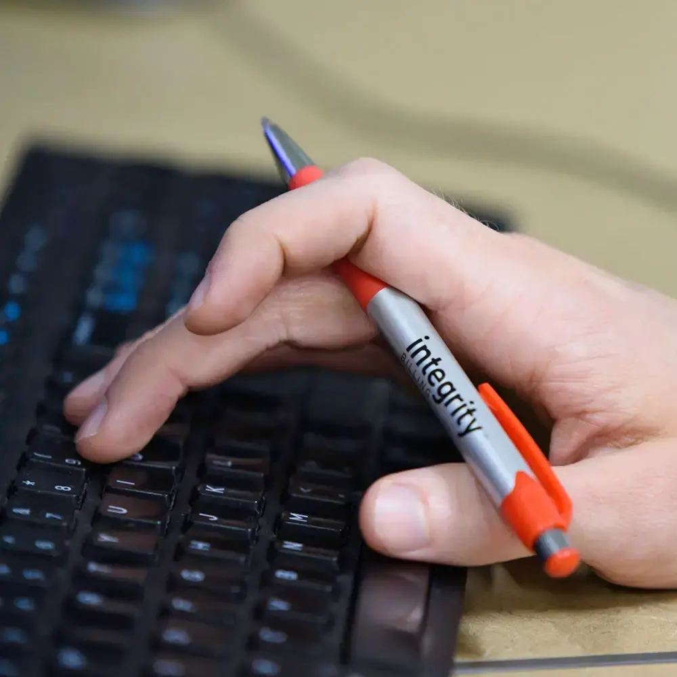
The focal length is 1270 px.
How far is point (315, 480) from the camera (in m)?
0.323
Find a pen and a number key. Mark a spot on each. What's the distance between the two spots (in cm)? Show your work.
Pen: pixel (457, 399), depth ≈ 29.8 cm
Number key: pixel (51, 483), depth ≈ 31.2 cm
Difference across the image ≈ 10.1 cm
Depth difference = 31.2 - 29.8 = 1.4 cm
Straight-line distance = √(difference across the image² + depth difference²) = √(10.1² + 1.4²) = 10.2 cm
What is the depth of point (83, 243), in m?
0.382
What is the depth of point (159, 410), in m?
0.328
